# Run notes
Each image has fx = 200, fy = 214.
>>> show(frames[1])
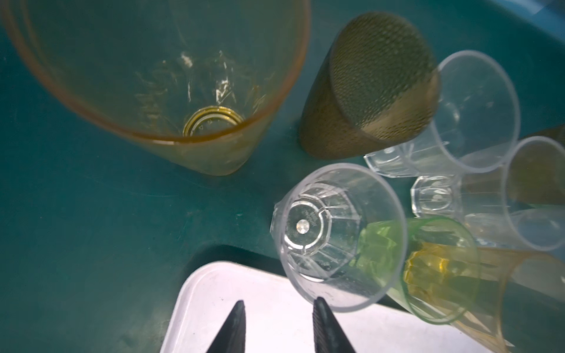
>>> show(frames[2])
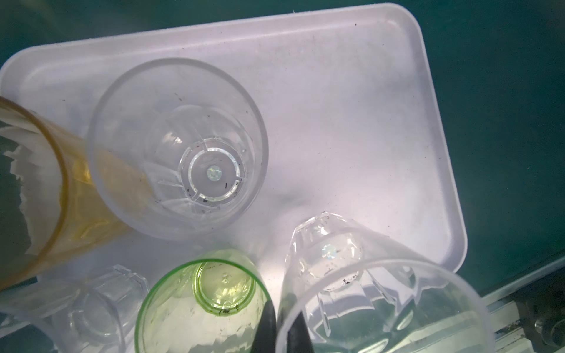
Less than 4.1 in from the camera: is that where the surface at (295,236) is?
No.
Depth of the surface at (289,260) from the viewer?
7.3 in from the camera.
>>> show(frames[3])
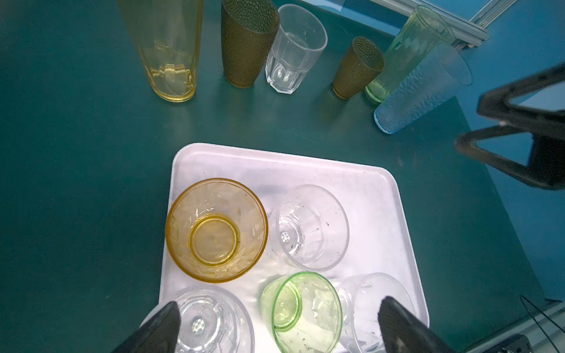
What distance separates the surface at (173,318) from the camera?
Roughly 3.3 in from the viewpoint.
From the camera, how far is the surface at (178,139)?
The camera is 10.5 in from the surface at (178,139).
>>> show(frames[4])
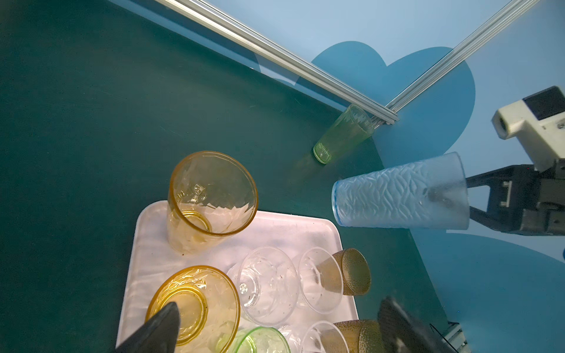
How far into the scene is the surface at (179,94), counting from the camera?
About 14.3 in from the camera.
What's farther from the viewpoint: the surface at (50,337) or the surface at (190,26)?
My answer is the surface at (190,26).
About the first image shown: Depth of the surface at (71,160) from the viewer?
6.6 in, roughly.
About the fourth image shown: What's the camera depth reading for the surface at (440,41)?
About 24.0 in.
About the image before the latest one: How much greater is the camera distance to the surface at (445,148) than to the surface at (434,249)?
by 4.6 in
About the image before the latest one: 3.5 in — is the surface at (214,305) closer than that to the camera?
No.
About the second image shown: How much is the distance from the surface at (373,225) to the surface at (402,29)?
My estimate is 7.7 in.
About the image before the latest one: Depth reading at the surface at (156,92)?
About 10.8 in from the camera.
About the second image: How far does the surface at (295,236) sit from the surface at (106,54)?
They're about 8.8 in apart.
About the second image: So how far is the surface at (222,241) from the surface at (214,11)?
roughly 8.0 in
